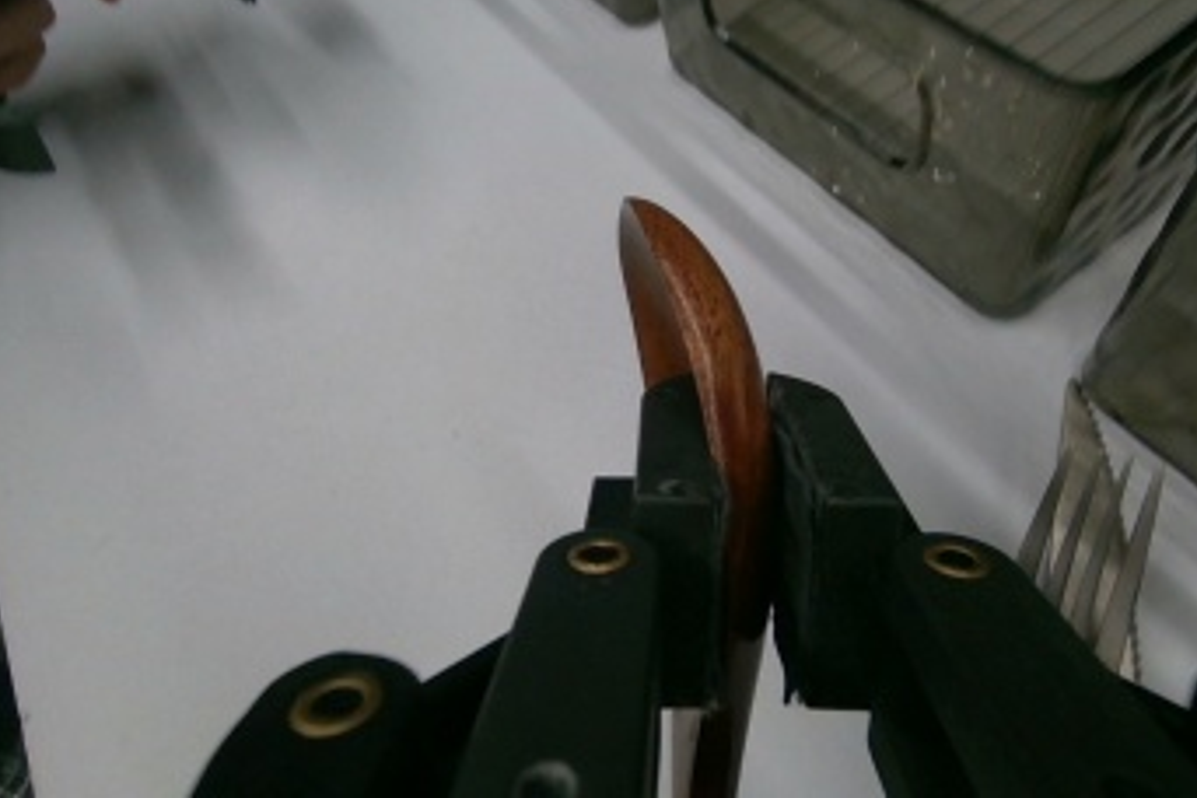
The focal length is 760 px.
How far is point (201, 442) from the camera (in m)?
0.224
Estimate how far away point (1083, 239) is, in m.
0.180
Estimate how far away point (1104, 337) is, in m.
0.164
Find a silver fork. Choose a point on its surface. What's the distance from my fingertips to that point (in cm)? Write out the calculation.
Where the fingertips would meet: pixel (717, 437), depth: about 11.2 cm
Silver fork: pixel (1083, 561), depth: about 16.2 cm
Ahead = object depth - fingertip depth = 16.2 - 11.2 = 5.0 cm
Right of the fingertips: about 8.3 cm
Down from the fingertips: about 3.0 cm
Total distance = sqrt(ahead^2 + right^2 + down^2) = sqrt(5.0^2 + 8.3^2 + 3.0^2) = 10.1 cm
